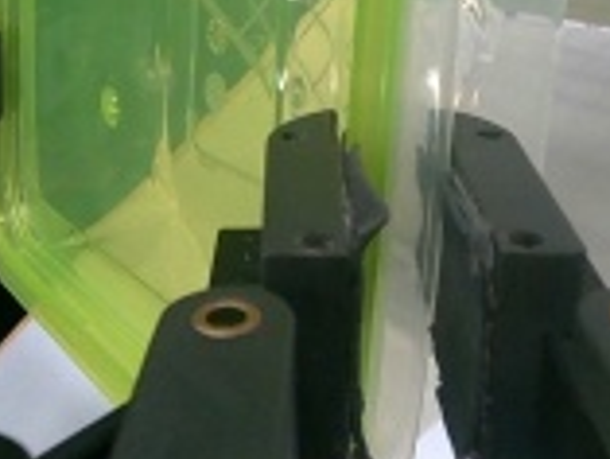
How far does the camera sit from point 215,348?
67mm

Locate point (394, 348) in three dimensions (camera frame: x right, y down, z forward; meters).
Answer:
(0.011, 0.014, 0.102)

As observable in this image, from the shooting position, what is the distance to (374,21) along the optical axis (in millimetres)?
95

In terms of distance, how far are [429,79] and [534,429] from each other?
0.04 meters

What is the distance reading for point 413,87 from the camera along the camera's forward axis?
0.10 meters

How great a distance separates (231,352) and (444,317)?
32 mm

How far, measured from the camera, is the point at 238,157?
0.638 feet

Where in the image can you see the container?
(169, 60)

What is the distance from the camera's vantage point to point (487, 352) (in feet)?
0.25

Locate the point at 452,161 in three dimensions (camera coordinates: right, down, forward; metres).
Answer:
(0.017, -0.008, 0.097)

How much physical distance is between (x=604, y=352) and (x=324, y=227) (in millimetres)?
27

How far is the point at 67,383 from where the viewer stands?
0.51 m

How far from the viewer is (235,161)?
0.20 metres

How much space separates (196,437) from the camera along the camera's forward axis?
2.27 inches
